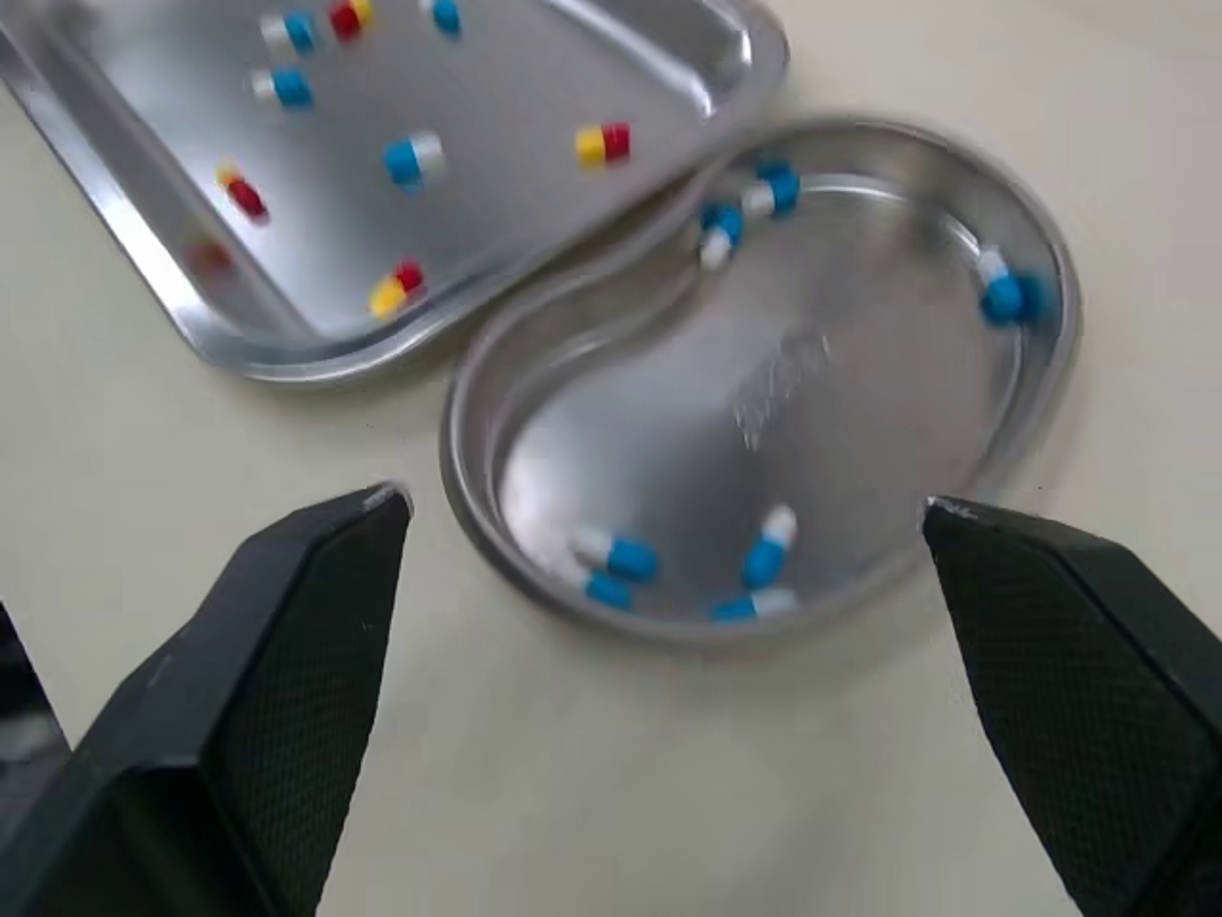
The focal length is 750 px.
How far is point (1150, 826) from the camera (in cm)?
6.1
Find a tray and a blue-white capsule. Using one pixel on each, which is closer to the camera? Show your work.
Tray: at (655, 400), depth ≈ 20.9 cm
Blue-white capsule: at (770, 602), depth ≈ 16.8 cm
Depths: 16.8 < 20.9
Answer: blue-white capsule
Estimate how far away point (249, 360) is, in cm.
19.6
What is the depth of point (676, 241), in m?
0.214
